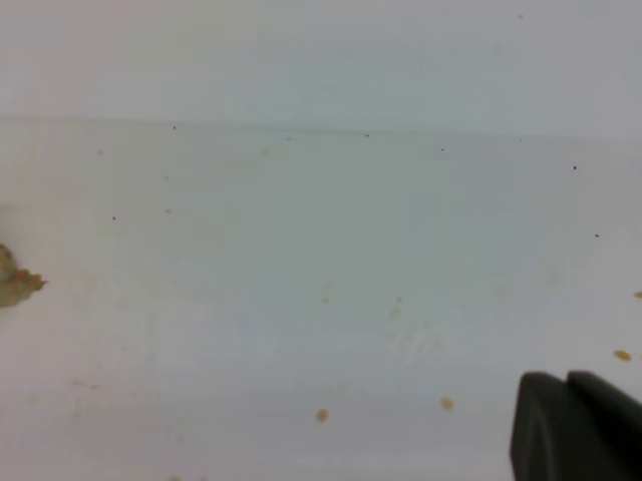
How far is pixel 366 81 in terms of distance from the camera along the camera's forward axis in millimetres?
514

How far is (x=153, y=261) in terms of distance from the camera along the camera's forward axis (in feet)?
1.319

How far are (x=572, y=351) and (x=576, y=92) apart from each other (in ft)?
0.839

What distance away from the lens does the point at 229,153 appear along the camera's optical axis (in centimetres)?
50.4

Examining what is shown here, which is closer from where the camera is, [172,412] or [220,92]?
[172,412]

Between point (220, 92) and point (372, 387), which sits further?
point (220, 92)

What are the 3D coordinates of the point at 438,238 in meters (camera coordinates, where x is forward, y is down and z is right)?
(0.431, -0.014, 0.091)

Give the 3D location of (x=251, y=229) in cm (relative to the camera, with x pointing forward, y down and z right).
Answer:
(43.6, -2.0, -4.2)

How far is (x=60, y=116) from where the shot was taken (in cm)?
51.4

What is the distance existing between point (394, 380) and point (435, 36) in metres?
0.292

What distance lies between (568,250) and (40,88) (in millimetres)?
430

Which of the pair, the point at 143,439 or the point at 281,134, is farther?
the point at 281,134

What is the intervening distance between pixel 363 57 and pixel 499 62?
110 millimetres

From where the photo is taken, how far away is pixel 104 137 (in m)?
0.503

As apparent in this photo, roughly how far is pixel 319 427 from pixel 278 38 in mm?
320

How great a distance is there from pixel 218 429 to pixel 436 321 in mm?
147

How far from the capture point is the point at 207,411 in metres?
0.320

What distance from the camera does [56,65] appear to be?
503 millimetres

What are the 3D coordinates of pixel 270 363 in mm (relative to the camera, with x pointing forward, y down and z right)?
(348, 60, -23)

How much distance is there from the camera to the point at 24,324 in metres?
0.351

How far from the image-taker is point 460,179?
482 mm
